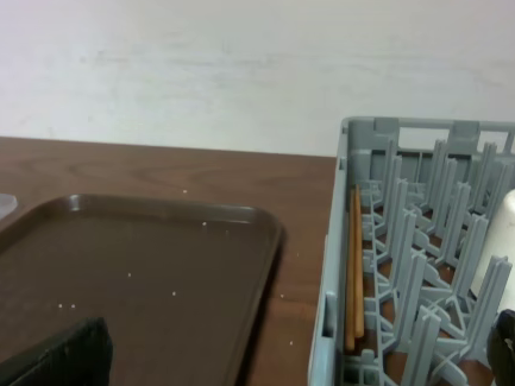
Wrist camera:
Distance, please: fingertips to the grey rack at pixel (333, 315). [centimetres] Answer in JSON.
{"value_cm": 11.3}

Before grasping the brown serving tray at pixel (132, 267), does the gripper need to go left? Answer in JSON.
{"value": true}

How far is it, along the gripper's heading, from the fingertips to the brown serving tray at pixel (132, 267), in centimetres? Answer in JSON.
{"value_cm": 24.5}

